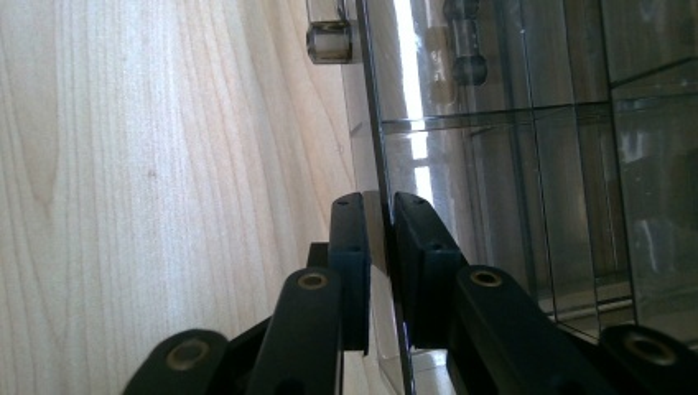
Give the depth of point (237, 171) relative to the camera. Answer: 142 mm
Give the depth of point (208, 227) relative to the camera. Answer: 140 mm
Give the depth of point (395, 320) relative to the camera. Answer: 85 mm
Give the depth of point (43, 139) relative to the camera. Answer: 131 mm
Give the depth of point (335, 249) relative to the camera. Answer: 75 mm
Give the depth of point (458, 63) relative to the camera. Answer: 151 mm
